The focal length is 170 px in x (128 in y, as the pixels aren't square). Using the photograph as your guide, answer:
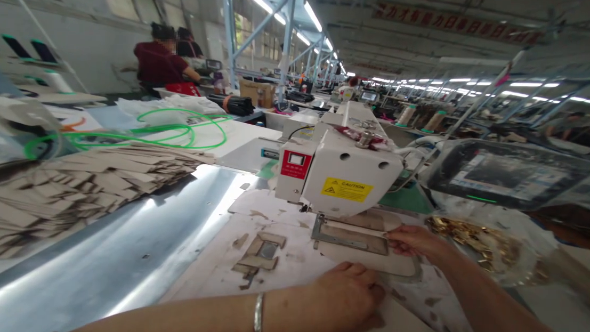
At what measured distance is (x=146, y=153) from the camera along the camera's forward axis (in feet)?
1.69

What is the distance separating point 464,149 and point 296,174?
0.29 m

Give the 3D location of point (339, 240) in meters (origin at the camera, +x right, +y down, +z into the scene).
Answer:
(0.091, 0.202, 0.321)

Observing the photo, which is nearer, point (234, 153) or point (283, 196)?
point (283, 196)

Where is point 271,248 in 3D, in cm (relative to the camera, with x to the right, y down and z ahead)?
(-4.3, 20.4, 30.2)

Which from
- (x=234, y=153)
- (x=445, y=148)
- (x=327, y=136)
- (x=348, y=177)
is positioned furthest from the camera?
(x=234, y=153)

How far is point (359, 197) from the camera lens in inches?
8.95

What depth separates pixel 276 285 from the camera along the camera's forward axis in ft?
0.80

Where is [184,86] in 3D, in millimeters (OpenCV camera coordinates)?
(-1203, -1155, 2122)

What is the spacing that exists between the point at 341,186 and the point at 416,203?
1.403 ft

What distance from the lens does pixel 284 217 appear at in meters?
0.38

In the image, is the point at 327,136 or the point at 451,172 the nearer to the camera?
the point at 327,136

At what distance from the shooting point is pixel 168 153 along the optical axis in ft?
1.77

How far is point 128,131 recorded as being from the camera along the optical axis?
0.69 m

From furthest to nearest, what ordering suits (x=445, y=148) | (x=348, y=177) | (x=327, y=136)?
(x=445, y=148), (x=327, y=136), (x=348, y=177)

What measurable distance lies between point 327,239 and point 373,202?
0.17 m

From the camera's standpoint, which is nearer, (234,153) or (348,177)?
(348,177)

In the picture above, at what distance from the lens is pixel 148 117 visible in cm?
82.9

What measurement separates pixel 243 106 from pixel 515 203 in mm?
1533

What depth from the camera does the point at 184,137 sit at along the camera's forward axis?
2.395ft

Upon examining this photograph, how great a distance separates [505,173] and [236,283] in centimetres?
51.8

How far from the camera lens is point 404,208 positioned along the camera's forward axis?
0.46m

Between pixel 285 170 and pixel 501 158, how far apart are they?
0.37m
